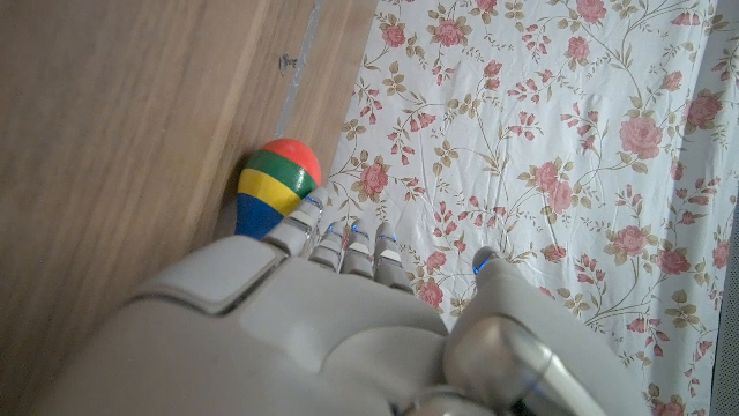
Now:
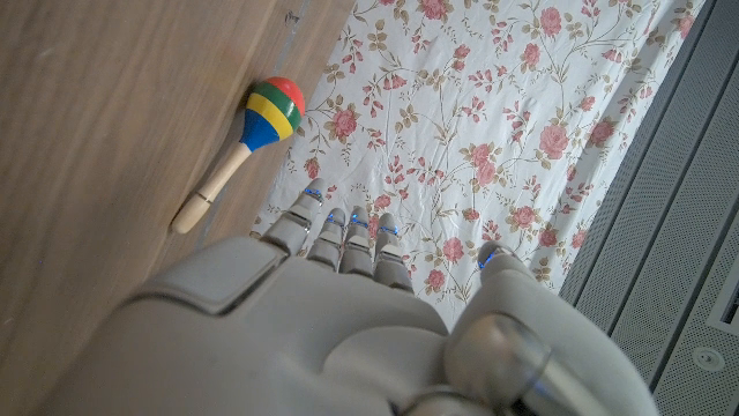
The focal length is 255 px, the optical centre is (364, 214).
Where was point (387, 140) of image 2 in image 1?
[427, 186]
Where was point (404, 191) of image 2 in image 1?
[460, 241]
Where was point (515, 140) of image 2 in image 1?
[587, 148]
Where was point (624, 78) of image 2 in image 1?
[707, 40]
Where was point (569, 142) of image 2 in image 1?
[664, 133]
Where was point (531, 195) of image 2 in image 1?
[632, 211]
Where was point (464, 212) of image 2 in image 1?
[544, 251]
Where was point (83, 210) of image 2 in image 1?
out of view
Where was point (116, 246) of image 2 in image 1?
out of view
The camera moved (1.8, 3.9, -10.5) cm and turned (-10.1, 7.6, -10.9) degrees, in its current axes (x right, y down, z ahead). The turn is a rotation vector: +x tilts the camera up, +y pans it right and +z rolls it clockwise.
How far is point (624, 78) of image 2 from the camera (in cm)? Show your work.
In image 1: (707, 40)
Lens distortion: small, but non-square pixels can throw off triangulation
Depth ≈ 69.1 cm
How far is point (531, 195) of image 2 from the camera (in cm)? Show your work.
In image 1: (632, 211)
Lens distortion: small
Without the rotation = (632, 211) rotated by (10.1, -7.6, 10.9) degrees = (570, 211)
Parallax in x = 570 − 531 = 39 px
Pixels from centre = 570 − 364 = 206 px
Depth = (focal length × move right − pixels from centre × move ahead) / parallax = (255 × 1.8 − 206 × (-10.5)) / 39 = (459 − (-2163)) / 39 = 2622 / 39 = 67.2 cm
